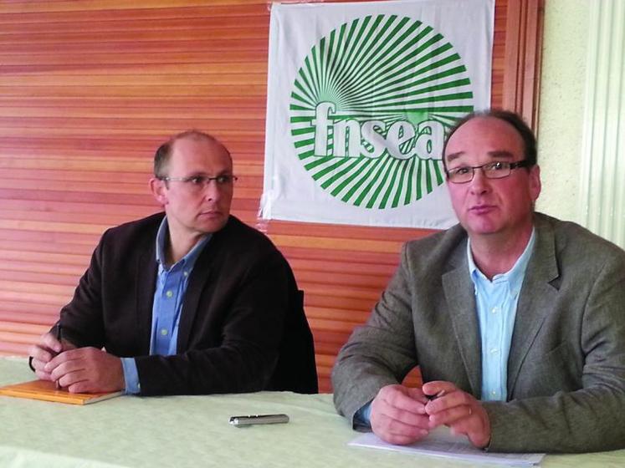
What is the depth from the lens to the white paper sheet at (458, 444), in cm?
137.0
